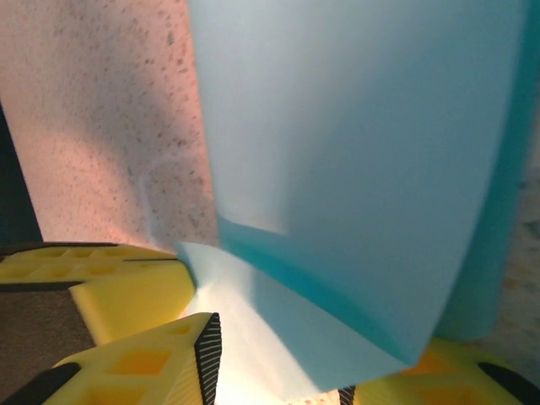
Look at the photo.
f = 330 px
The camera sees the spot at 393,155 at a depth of 7.2 cm.
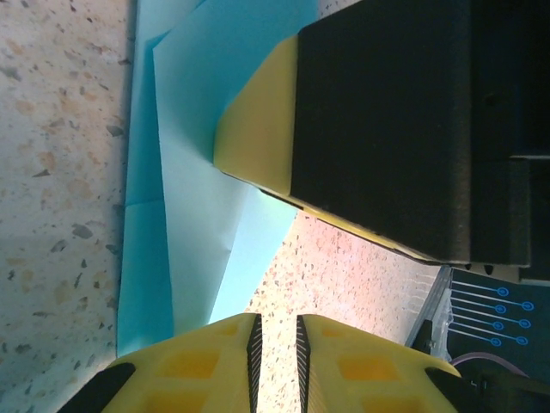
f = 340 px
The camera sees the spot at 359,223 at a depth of 6.4 cm.
